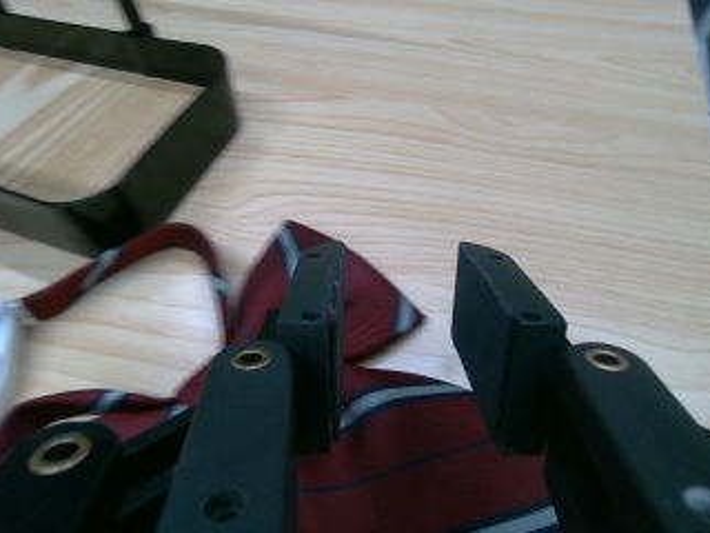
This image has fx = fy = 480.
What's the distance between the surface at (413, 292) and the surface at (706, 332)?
91 mm
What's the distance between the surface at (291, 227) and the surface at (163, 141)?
55 mm
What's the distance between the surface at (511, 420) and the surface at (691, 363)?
98 mm
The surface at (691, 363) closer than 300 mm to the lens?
yes
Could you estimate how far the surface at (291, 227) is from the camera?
166 mm
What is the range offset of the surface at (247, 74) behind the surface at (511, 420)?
165 mm
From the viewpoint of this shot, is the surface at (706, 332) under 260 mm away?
yes
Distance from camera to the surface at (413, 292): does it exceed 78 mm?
yes
